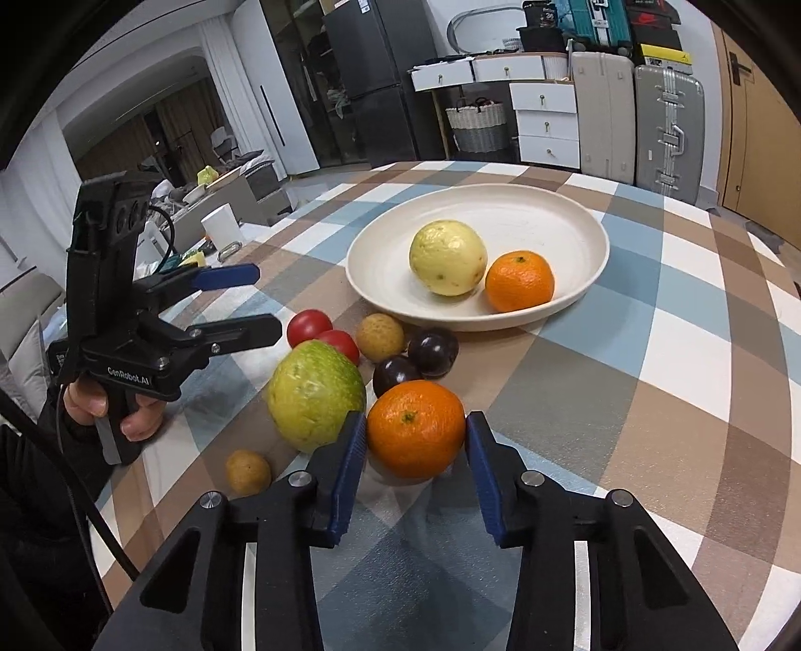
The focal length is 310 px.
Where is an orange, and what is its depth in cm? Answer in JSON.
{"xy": [415, 423], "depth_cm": 11.0}
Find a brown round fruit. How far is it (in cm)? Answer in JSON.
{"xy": [249, 473], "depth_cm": 12.7}
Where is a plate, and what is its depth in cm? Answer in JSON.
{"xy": [513, 218], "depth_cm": 25.9}
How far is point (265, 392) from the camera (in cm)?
19.0
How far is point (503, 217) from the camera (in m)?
0.264
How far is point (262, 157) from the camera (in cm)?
154.6
